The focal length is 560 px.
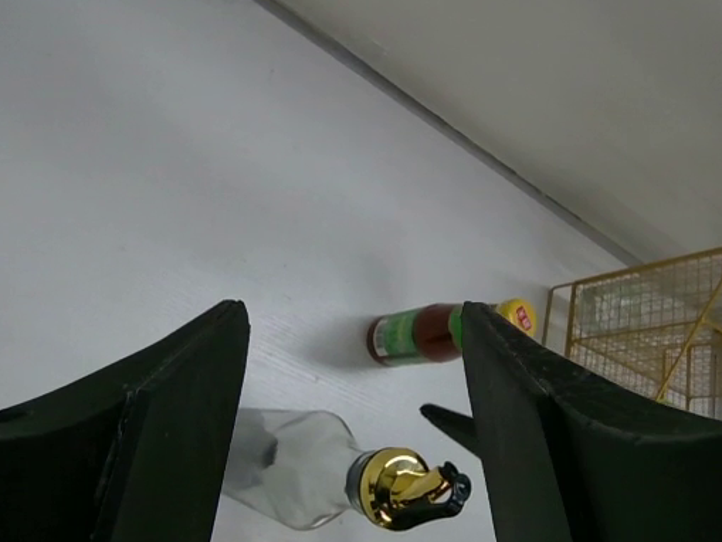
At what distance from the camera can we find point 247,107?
54.2 cm

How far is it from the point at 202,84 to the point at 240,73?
4.3cm

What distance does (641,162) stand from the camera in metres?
0.65

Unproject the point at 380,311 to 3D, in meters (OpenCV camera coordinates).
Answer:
(0.021, 0.041, 0.575)

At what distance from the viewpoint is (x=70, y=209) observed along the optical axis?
1.459ft

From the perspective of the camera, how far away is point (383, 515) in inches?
9.55

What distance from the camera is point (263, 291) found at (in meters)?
0.51

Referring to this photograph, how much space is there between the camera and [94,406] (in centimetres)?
8.0

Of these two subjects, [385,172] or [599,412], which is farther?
[385,172]

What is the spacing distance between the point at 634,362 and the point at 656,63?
1.360 ft

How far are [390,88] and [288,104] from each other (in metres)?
0.14

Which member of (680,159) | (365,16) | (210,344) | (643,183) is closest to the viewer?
(210,344)

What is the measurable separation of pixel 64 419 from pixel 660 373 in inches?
33.99

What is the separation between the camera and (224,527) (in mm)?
460

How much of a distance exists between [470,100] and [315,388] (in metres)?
0.37

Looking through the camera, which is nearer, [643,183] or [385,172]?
[385,172]

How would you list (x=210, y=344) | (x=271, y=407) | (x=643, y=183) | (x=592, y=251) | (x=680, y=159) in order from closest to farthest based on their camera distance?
(x=210, y=344) → (x=271, y=407) → (x=680, y=159) → (x=643, y=183) → (x=592, y=251)

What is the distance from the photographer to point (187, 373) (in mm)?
103

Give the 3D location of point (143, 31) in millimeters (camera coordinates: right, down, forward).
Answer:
(-199, -219, 503)

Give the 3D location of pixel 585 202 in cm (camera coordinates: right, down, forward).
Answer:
(30.9, -9.5, 75.3)

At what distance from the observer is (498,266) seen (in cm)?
67.4

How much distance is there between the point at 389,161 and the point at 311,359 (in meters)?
0.24

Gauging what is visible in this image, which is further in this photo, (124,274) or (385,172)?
(385,172)
